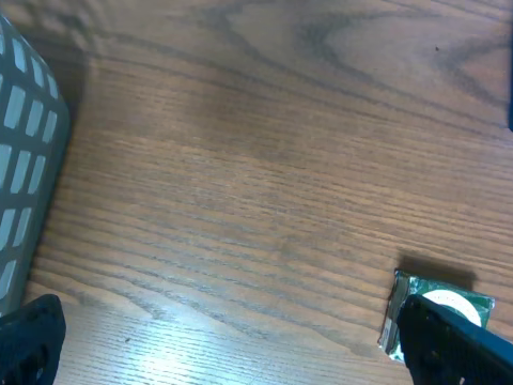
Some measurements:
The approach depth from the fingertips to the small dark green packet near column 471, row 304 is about 0.12 m.
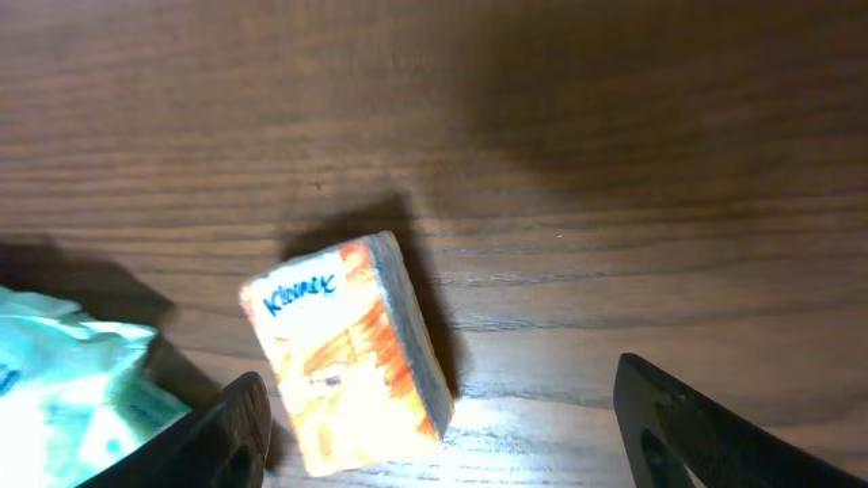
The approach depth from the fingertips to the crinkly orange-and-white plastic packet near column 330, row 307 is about 0.05 m.
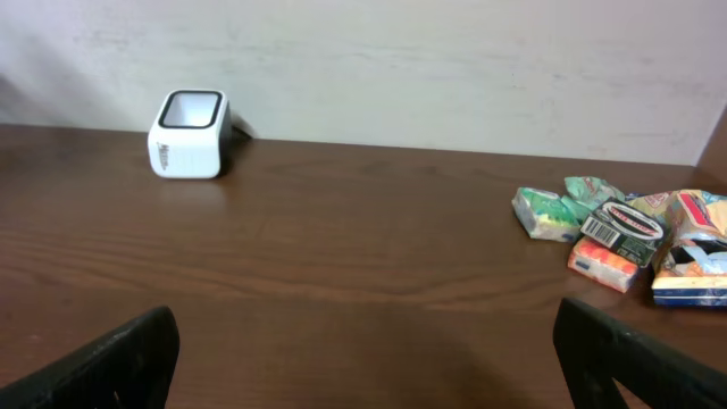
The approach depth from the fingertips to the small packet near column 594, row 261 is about 0.23 m.
